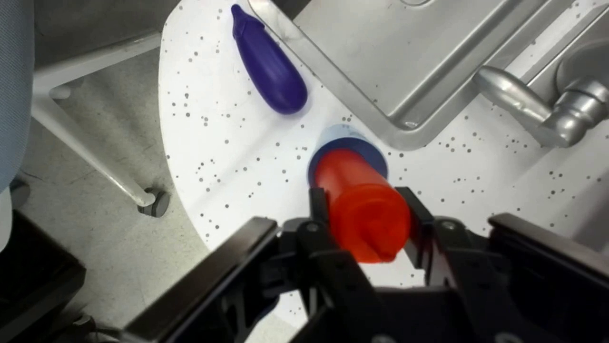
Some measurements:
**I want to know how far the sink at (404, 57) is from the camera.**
31.6 centimetres

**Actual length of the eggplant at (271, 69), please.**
7.9 centimetres

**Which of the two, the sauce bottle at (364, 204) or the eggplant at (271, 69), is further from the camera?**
the eggplant

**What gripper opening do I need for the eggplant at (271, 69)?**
2.8 centimetres

